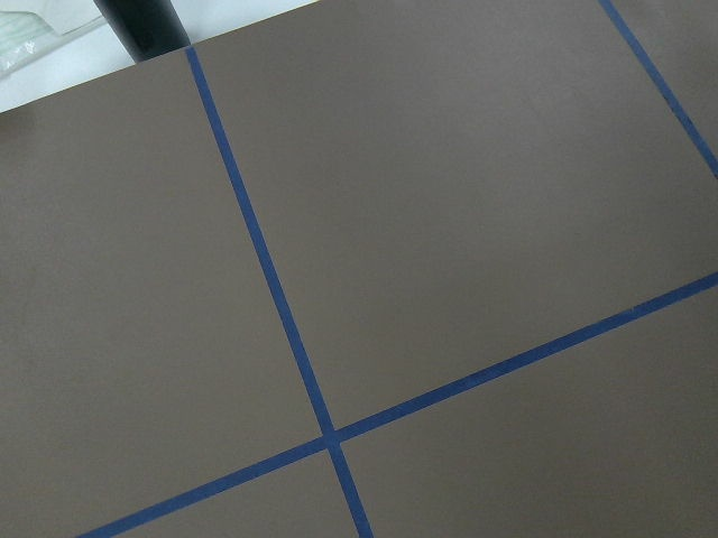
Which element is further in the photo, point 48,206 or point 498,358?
point 48,206

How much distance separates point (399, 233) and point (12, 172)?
367 mm

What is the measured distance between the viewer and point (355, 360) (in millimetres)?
430

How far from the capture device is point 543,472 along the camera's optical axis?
1.311 feet

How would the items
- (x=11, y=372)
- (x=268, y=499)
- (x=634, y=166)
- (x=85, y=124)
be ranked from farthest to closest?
1. (x=85, y=124)
2. (x=634, y=166)
3. (x=11, y=372)
4. (x=268, y=499)

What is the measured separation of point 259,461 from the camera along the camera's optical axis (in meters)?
0.411

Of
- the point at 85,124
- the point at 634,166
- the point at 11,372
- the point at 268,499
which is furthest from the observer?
the point at 85,124

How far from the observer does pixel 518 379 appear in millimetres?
419

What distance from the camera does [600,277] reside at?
440mm

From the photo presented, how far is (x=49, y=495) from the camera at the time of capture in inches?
16.10

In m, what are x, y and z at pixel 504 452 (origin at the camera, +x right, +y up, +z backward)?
(0.112, -0.140, -0.405)

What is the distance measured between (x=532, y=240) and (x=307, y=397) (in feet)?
0.763

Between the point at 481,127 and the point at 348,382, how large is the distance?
262 mm

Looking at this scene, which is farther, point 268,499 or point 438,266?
point 438,266

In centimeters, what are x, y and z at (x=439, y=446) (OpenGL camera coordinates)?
(6.2, -13.7, -40.9)

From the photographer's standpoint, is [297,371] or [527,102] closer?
[297,371]

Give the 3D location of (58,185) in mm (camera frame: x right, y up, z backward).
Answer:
(-278, 80, -482)

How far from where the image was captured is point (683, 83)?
1.601 feet

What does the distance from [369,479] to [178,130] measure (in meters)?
0.356

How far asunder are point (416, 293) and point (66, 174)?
1.122 ft

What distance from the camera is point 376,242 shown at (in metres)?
0.457

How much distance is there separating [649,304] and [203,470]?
386 millimetres

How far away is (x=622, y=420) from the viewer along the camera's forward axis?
0.408 m
